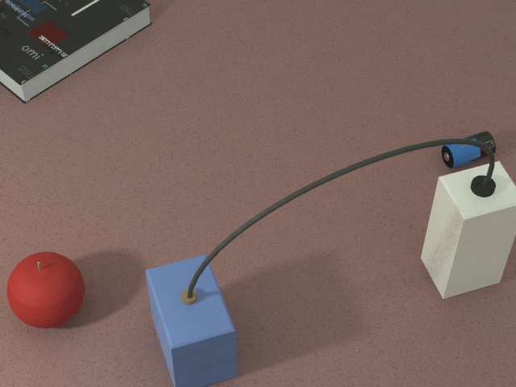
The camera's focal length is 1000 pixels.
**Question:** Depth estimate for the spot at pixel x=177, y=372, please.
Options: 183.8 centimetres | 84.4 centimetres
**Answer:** 84.4 centimetres

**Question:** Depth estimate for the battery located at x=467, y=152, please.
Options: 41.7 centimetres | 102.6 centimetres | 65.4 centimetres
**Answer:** 102.6 centimetres

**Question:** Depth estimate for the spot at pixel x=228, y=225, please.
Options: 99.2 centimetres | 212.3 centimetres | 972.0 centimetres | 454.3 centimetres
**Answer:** 99.2 centimetres

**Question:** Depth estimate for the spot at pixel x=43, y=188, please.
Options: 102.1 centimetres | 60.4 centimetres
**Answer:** 102.1 centimetres

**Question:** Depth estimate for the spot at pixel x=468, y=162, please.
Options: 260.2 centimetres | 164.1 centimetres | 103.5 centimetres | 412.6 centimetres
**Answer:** 103.5 centimetres

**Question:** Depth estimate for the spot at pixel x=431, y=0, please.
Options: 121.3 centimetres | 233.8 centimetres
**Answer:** 121.3 centimetres

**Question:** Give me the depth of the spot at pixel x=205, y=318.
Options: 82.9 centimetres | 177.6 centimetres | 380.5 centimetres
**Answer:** 82.9 centimetres

